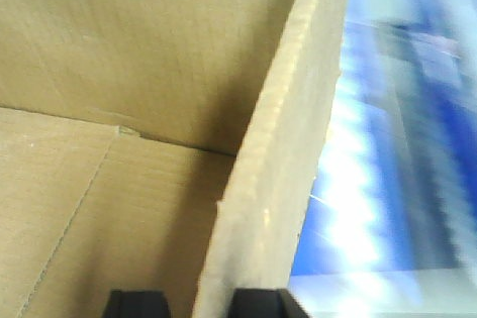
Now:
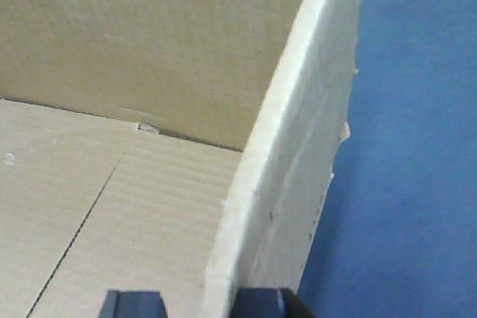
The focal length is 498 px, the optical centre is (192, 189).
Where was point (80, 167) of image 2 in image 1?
[63, 177]
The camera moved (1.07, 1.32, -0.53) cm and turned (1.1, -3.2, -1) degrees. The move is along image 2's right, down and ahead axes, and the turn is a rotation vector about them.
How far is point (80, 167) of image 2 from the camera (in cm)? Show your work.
Same point in image 1: (63, 177)
Lens distortion: small
With the camera's turn undone = (63, 177) rotated by (-1.1, 3.2, 1) degrees = (92, 185)
Shift in y = 185 − 167 = 18 px
Pixels from centre = 185 − 189 = -4 px
Depth = (focal length × move down − pixels from centre × move ahead) / shift = (498 × 1.32 − (-4) × (-0.53)) / 18 = (657.36 − 2.12) / 18 = 655.24 / 18 = 36.4 cm
